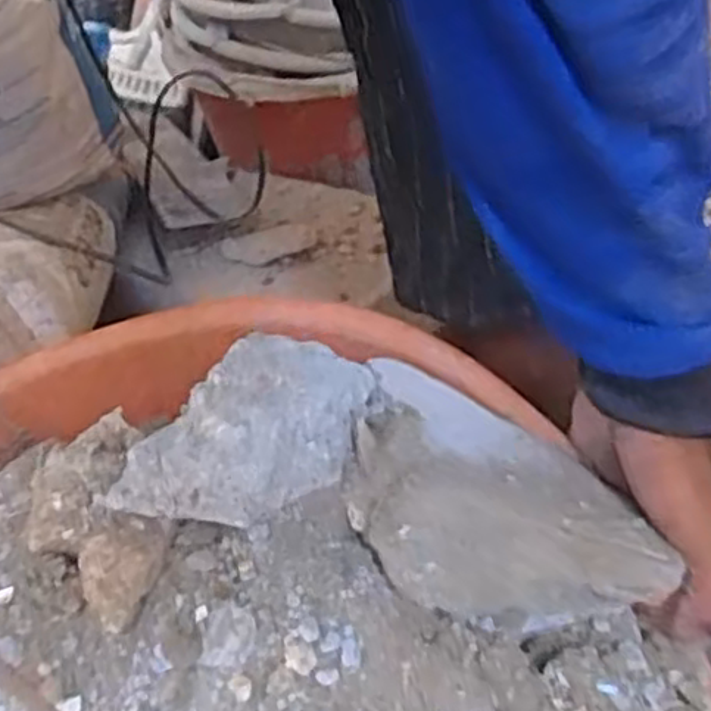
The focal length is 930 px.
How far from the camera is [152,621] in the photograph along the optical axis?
36.7cm

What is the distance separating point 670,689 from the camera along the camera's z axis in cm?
40.3

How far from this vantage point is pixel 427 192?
50.0cm

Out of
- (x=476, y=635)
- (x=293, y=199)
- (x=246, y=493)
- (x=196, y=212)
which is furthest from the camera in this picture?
(x=293, y=199)

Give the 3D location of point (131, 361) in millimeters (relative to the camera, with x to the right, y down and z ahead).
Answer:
(-133, 3, 534)

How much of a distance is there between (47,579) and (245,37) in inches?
23.19

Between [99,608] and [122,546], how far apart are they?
2.6 cm

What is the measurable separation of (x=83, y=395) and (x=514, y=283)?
25.2cm

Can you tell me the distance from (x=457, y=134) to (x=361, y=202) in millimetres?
469

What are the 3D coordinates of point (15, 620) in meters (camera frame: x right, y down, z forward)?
(-0.137, 0.106, 0.361)

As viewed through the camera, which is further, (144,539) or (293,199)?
(293,199)

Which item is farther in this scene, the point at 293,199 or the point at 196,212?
the point at 293,199

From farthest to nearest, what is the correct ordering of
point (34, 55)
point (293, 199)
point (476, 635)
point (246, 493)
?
point (293, 199), point (34, 55), point (476, 635), point (246, 493)

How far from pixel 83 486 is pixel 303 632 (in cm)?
10.6

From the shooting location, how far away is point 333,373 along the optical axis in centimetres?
40.2

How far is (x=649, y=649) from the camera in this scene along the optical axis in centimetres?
42.1

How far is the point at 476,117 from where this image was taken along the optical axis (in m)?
0.327

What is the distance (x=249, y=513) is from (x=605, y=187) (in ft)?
0.565

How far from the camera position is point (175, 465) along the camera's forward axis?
356mm

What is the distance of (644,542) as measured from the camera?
403 millimetres

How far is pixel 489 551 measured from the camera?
0.363 m

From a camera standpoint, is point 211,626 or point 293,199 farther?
point 293,199

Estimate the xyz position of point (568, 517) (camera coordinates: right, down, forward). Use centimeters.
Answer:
(8.4, 6.6, 39.0)
